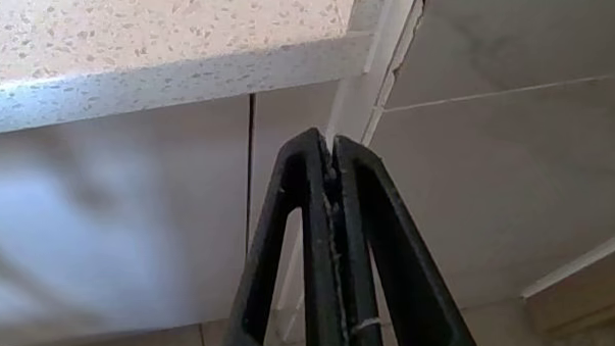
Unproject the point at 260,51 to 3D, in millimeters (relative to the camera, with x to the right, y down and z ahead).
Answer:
(-24, -57, 311)

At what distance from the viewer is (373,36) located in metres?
0.319

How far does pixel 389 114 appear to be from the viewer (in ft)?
1.204

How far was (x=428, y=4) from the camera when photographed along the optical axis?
0.269 meters

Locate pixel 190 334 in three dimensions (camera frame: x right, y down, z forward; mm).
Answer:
(-225, 305, 1213)

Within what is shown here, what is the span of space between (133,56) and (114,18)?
0.91 inches

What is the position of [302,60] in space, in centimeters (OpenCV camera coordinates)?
(-0.4, -5.5, 32.4)

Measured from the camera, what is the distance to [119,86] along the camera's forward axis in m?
0.307

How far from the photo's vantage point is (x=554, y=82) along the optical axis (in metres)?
0.377

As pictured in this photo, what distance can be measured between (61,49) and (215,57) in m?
0.072

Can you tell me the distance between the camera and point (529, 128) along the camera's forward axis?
44.5 centimetres

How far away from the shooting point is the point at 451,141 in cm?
43.5

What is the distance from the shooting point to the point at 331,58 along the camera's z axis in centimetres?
32.9

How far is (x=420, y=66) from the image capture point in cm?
31.9
